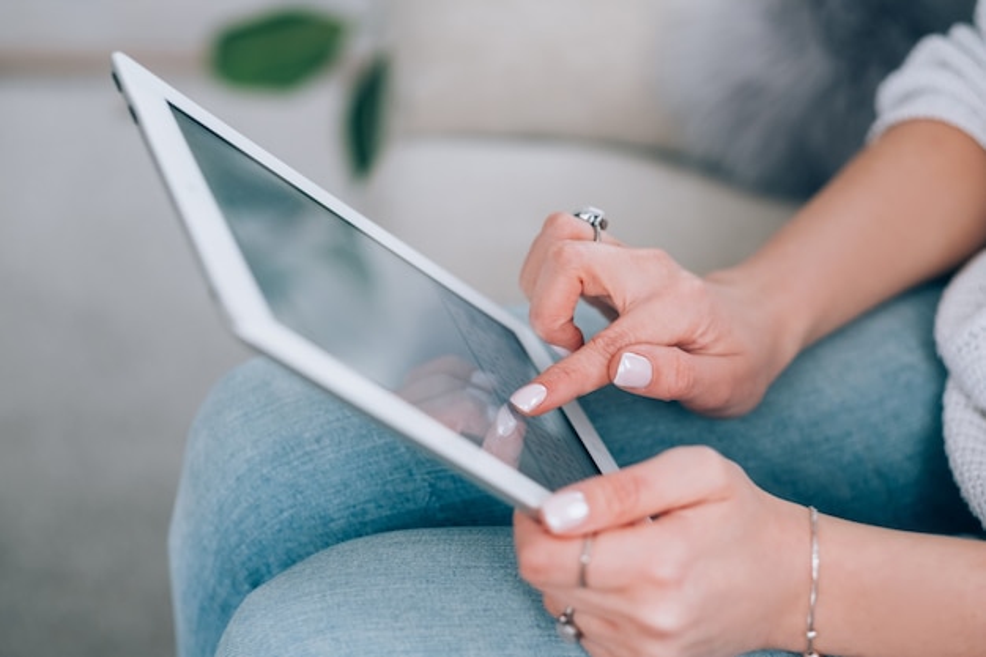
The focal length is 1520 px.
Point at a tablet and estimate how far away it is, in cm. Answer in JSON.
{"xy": [358, 304], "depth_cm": 51.9}
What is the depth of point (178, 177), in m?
0.480
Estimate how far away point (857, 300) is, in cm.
66.9
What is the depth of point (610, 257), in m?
0.587
